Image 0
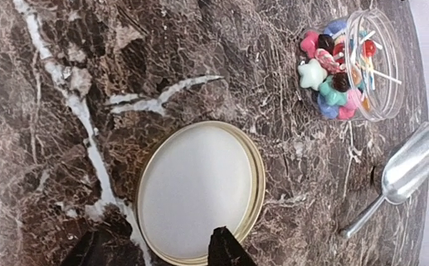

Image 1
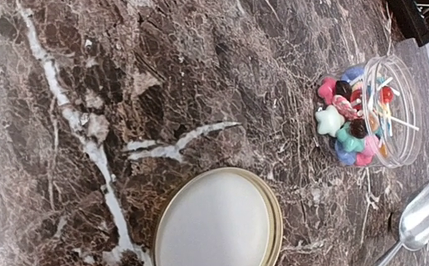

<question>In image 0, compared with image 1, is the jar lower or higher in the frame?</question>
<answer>higher</answer>
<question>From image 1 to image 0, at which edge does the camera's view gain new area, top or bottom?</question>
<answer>bottom</answer>
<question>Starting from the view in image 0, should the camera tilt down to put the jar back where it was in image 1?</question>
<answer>no</answer>
